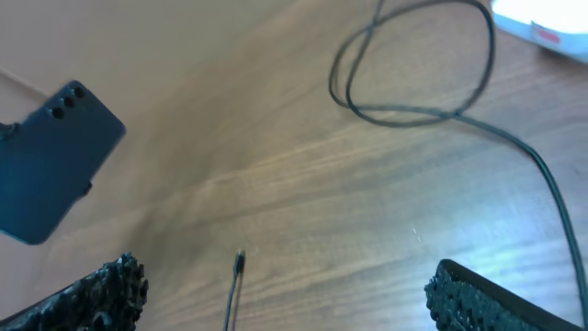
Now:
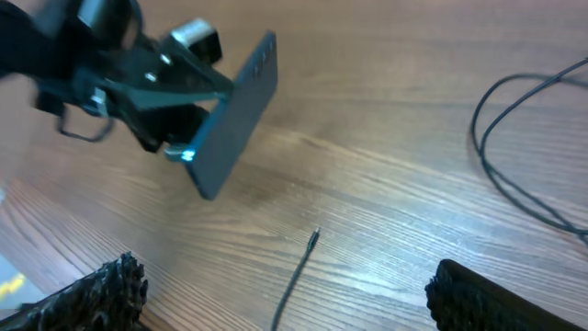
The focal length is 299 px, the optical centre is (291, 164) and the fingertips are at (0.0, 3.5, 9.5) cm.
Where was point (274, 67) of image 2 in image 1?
[96, 107]
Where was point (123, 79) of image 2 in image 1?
out of view
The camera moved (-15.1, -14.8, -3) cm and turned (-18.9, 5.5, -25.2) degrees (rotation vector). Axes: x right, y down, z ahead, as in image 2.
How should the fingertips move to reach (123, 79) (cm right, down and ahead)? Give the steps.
Match in image 1: out of view, so can't triangulate
Estimated depth ≈ 22.1 cm
Right of the camera = (x - centre x) · depth / focal length = (123 - 291) · 22.1 / 299 = -12.4 cm
Down from the camera = (y - centre y) · depth / focal length = (79 - 164) · 22.1 / 299 = -6.3 cm
Offset = (right, down, depth) - fingertips = (-12.4, -6.3, 22.1) - (0.0, 3.5, 9.5) = (-12.4, -9.8, 12.6) cm
If I closed now, would that point be between the fingertips? no
